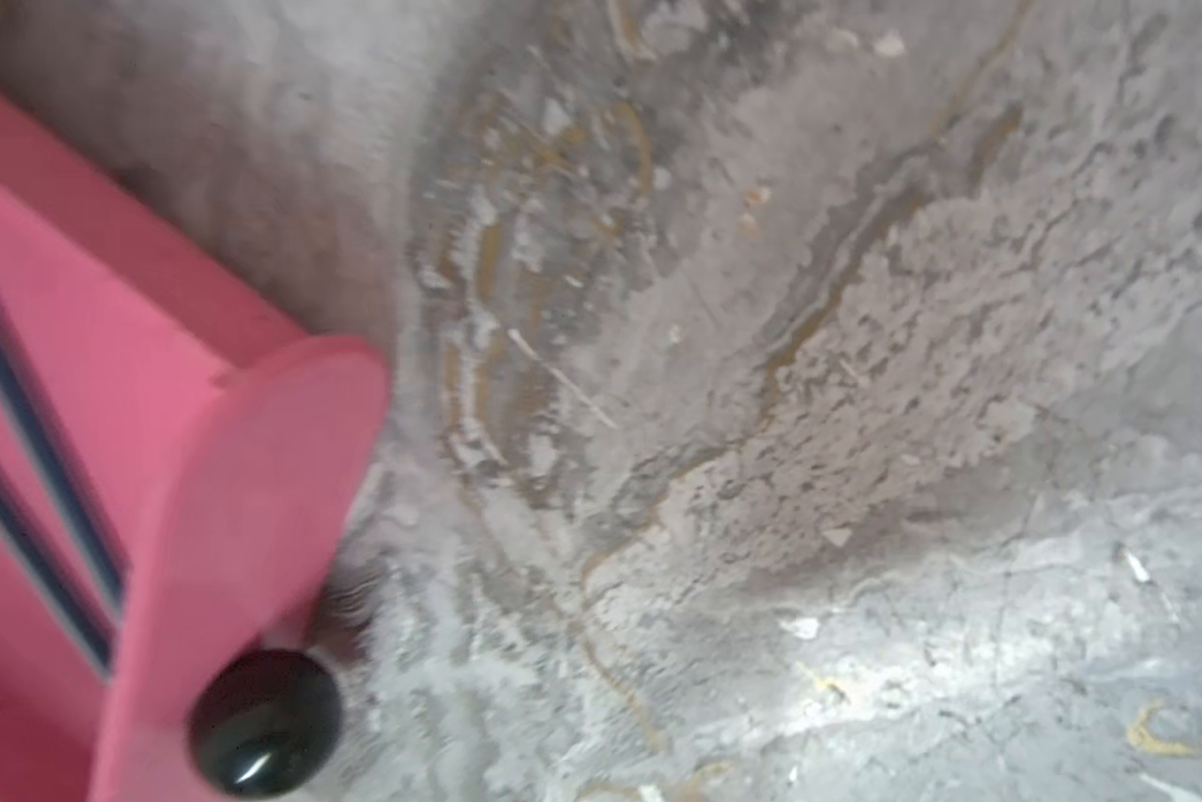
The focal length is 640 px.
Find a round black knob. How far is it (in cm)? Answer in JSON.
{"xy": [270, 708], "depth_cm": 13.6}
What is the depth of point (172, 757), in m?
0.14
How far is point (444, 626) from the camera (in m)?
0.15
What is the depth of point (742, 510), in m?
0.12
